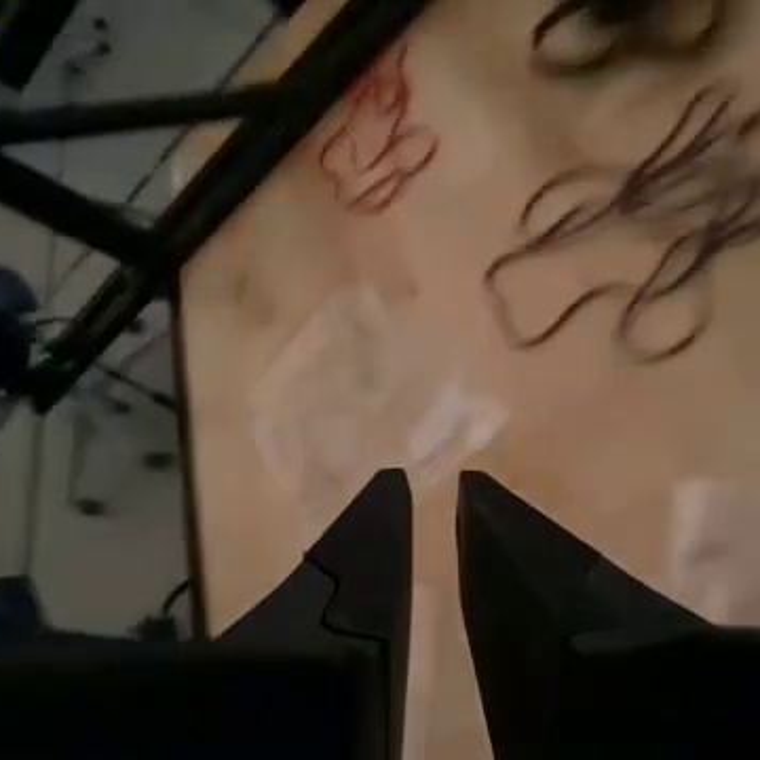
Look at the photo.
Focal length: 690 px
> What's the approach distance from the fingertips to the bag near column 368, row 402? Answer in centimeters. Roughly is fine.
Measured along the approach axis, the fingertips are short of the bag near column 368, row 402 by 32 centimeters.
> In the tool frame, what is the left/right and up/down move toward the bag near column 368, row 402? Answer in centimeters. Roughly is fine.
The alignment correction needed for the bag near column 368, row 402 in the tool frame is 1 centimeter left and 11 centimeters down.
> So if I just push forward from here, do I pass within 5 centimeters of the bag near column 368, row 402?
no
